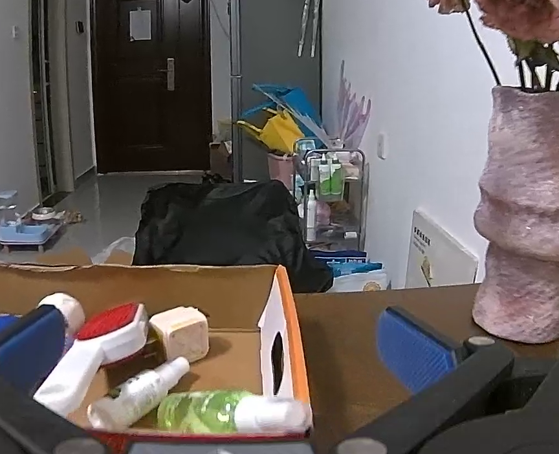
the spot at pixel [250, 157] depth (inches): 116.7
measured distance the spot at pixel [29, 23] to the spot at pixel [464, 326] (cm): 347.8
